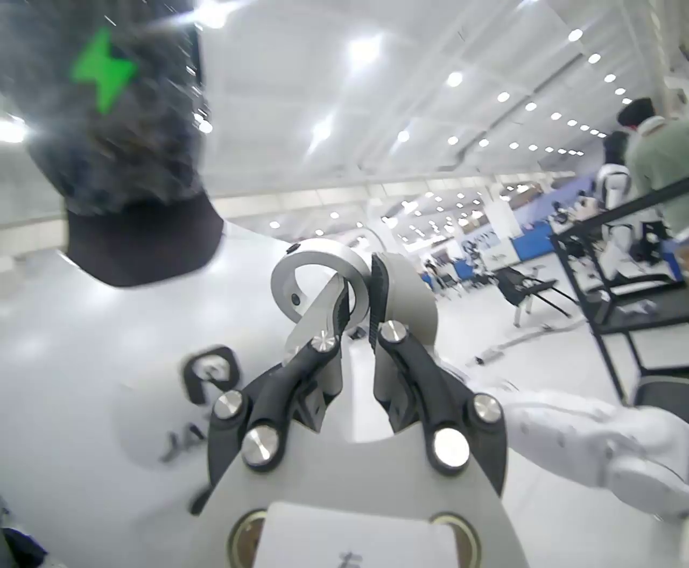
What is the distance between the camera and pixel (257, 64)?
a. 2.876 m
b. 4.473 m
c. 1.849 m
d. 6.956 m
a
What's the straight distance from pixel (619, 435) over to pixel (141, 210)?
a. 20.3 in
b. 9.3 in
a
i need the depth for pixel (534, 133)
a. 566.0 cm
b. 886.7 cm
a
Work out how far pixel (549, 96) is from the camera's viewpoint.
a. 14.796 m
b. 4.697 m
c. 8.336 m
b
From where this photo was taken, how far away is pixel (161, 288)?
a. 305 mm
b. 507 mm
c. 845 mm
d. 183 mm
d
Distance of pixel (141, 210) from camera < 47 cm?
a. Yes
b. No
a
